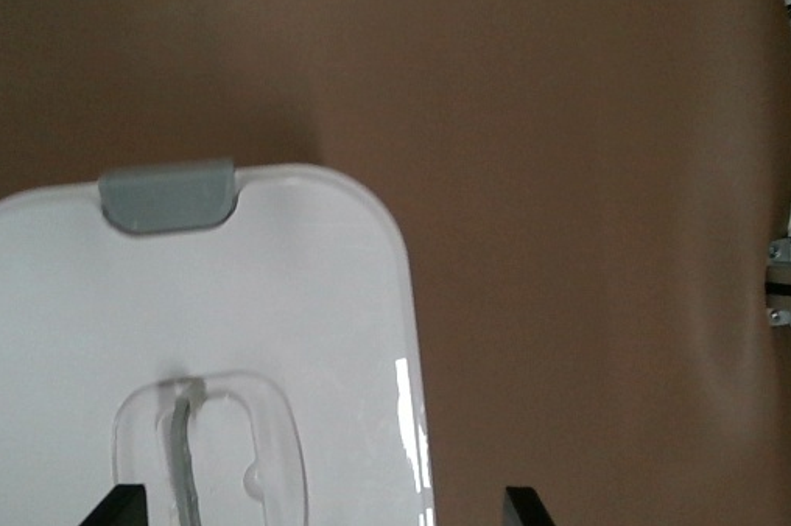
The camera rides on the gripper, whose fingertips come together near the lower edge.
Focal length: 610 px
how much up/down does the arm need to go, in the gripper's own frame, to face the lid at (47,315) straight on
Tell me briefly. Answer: Roughly 4.0 centimetres up.
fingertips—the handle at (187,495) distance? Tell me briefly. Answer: 16.1 centimetres.
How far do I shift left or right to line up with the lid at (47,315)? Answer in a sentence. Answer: I'd say 14.2 centimetres left.
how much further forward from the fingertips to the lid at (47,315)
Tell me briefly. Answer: 12.9 centimetres in the pointing direction.
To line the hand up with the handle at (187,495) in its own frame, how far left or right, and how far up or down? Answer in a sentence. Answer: It's 7.7 centimetres left and 5.1 centimetres down in the gripper's frame.
